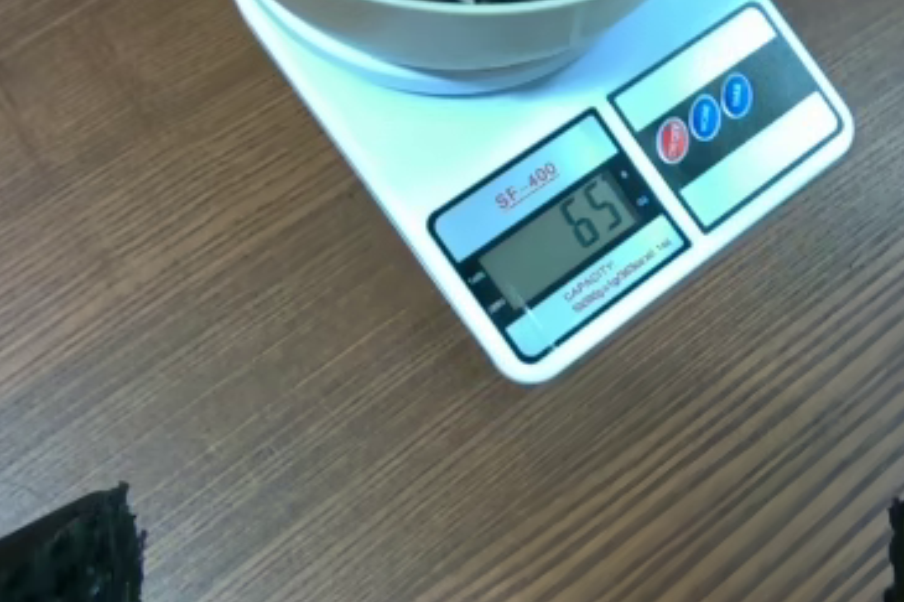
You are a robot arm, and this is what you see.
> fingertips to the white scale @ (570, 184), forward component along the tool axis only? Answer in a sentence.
The approach depth from the fingertips to the white scale @ (570, 184) is about 17.0 cm.
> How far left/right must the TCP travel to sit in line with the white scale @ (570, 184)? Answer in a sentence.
Relative to the jaws, the side-to-side position of the white scale @ (570, 184) is 1.2 cm right.
